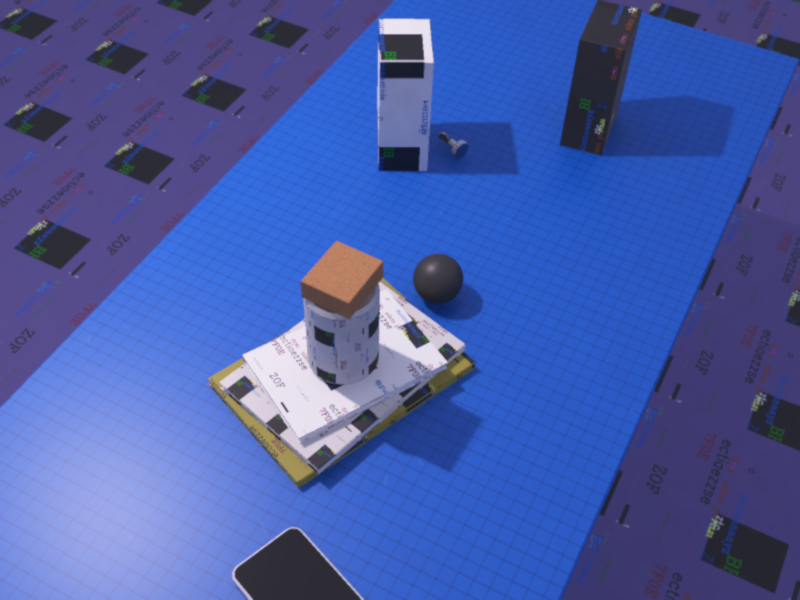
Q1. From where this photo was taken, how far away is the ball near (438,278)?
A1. Its depth is about 1.100 m.

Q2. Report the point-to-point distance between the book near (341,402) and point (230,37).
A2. 2.058 m

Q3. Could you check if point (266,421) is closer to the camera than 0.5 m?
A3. No.

